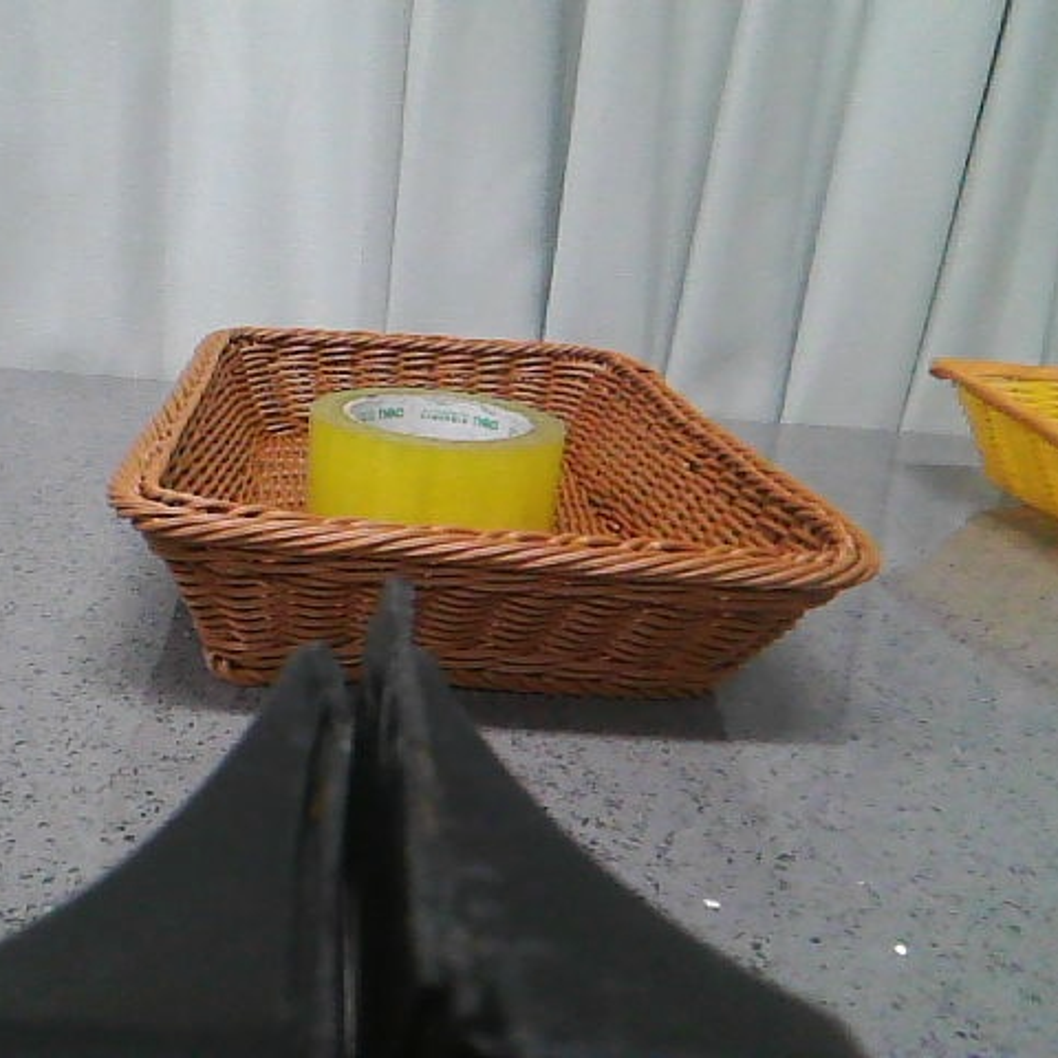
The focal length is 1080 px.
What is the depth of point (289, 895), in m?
0.066
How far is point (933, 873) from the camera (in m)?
0.289
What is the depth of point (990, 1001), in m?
0.244
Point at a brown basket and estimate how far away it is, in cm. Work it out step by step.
Position in the image: (545, 607)
Edges: (110, 501), (859, 527)
Span in pixels = sqrt((859 - 110)^2 + (527 - 501)^2) = 749 px
True span: about 24.0 cm
Distance from the camera = focal length * true span / span in pixels = 1080 * 24.0 / 749 = 34.6 cm
